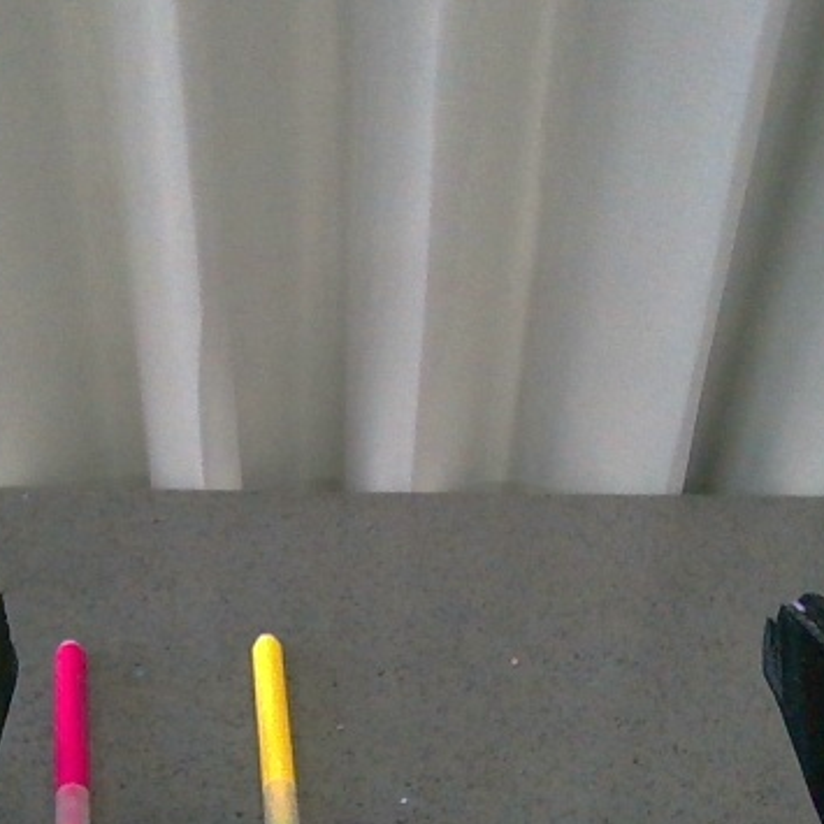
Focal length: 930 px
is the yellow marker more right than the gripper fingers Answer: no
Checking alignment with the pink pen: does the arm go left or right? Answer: left
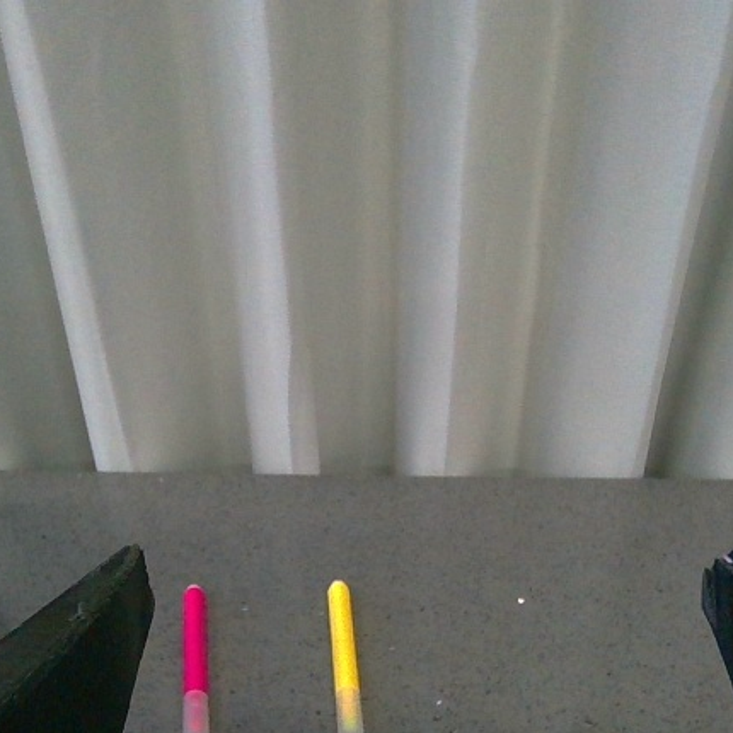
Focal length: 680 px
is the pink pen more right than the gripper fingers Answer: no
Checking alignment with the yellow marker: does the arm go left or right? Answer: left
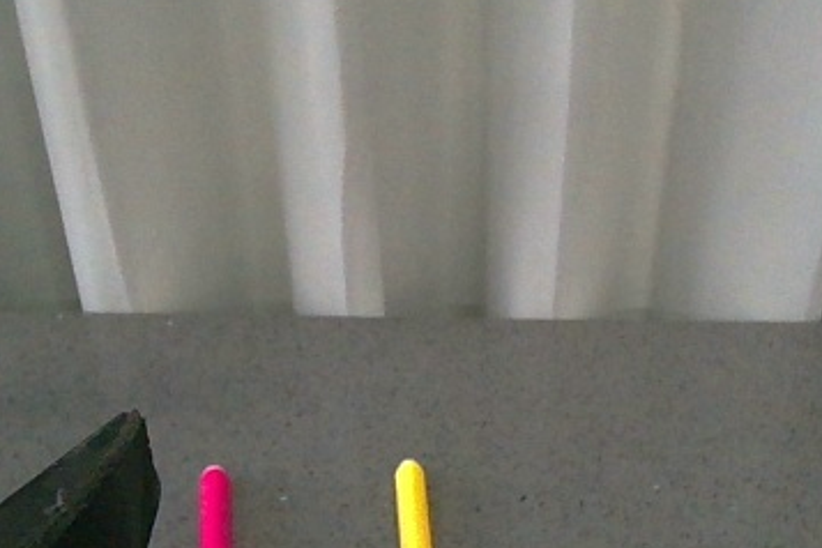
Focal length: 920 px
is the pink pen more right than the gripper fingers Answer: no
